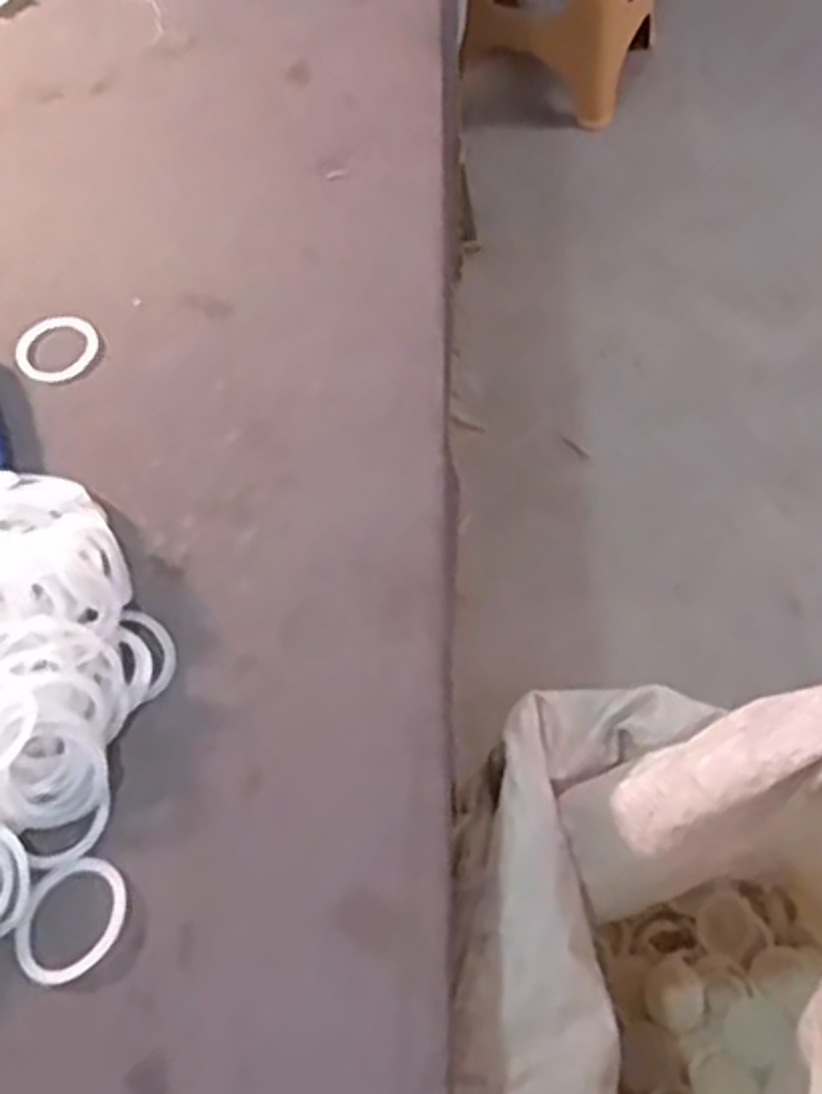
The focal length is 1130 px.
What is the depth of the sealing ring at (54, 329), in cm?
81.2
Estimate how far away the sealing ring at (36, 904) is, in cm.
57.1
